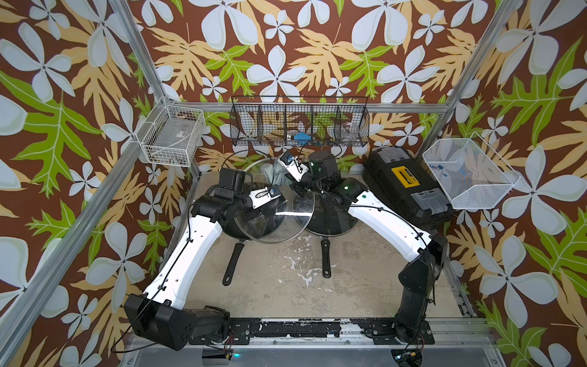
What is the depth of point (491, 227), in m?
0.749
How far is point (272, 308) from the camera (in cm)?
80.9
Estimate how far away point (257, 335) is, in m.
0.752
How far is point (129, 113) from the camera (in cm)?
75.7
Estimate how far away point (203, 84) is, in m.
0.894
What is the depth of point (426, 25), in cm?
74.7
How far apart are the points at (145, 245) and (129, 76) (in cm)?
59.2
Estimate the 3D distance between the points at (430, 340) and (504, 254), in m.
0.363
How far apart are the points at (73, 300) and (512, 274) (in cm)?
121.5
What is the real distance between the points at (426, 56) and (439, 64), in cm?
6.2
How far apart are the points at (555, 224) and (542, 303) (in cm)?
21.3
